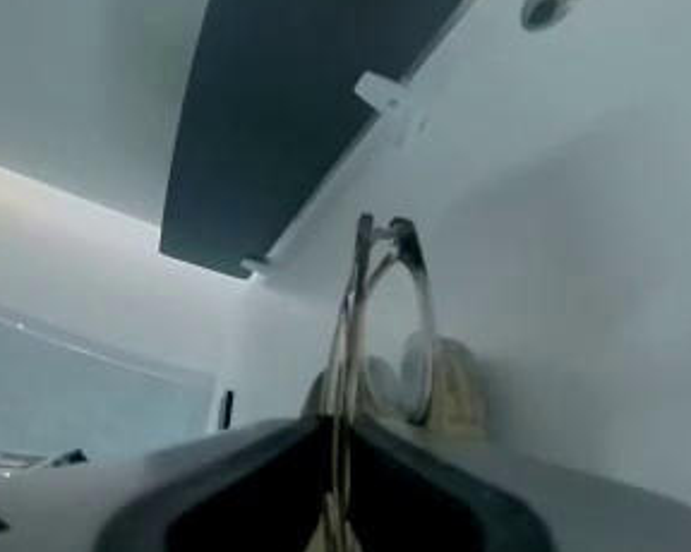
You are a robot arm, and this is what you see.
Could you check which is nearer to the camera, the spot at pixel 8,169 or the spot at pixel 507,39? Tell me briefly.

Closer: the spot at pixel 507,39

What is the depth value of the spot at pixel 207,303? Answer in a sentence.

It's about 108.3 centimetres away.

Camera distance of the spot at pixel 349,176? Tell me briefly.

Close to 50.6 centimetres.

